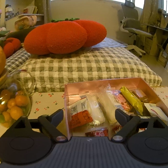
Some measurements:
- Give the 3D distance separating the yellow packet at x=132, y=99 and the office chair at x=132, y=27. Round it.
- The distance is about 75 inches.
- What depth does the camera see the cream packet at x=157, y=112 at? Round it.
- Close to 7 inches.
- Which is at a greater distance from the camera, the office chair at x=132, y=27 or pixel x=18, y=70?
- The office chair at x=132, y=27 is further away.
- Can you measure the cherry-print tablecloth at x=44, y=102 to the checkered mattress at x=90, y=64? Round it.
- 7 inches
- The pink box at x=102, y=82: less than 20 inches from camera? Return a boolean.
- true
